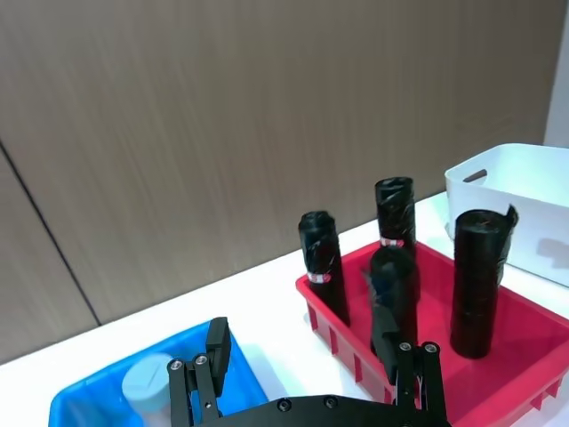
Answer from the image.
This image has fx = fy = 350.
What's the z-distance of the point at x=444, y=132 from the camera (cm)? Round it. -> 69 centimetres.
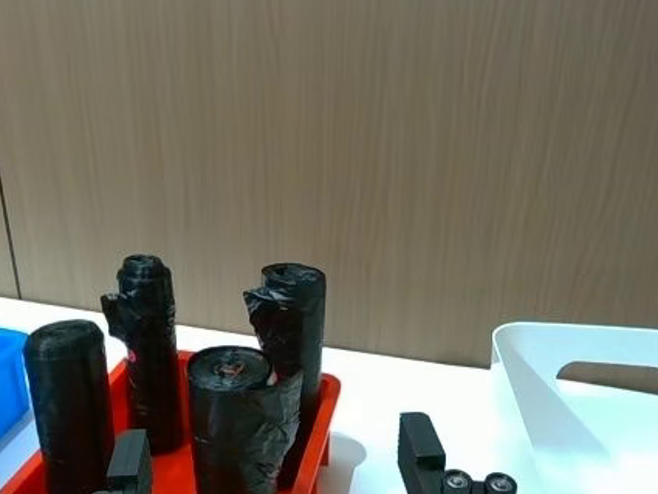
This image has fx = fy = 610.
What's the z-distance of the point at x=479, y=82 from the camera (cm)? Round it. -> 53 centimetres.
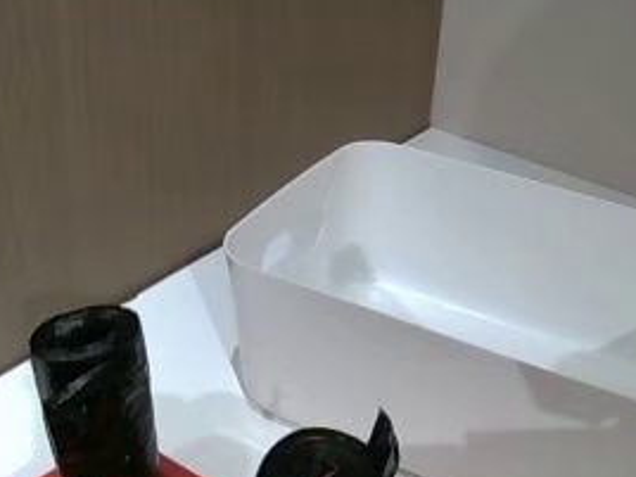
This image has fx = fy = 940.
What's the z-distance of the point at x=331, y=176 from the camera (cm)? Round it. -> 65 centimetres.
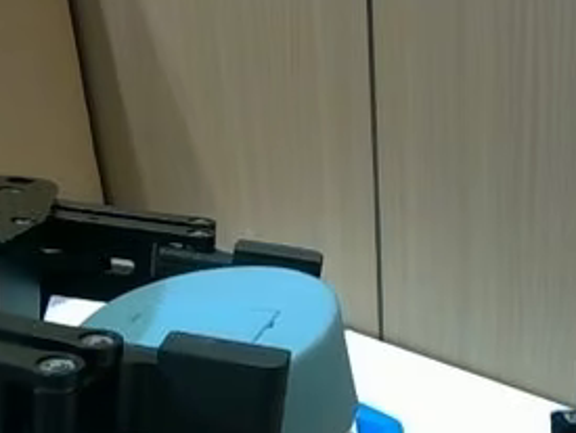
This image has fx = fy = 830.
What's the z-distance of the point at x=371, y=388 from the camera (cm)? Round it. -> 63 centimetres.
